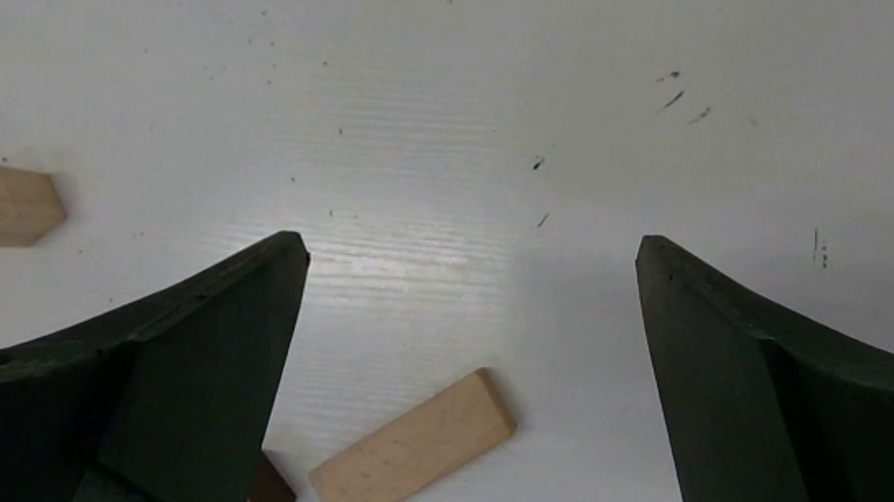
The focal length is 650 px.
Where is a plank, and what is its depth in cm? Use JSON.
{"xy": [415, 448], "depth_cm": 27.6}
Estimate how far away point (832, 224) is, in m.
0.272
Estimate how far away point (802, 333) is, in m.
0.089
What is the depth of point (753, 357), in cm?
8.4
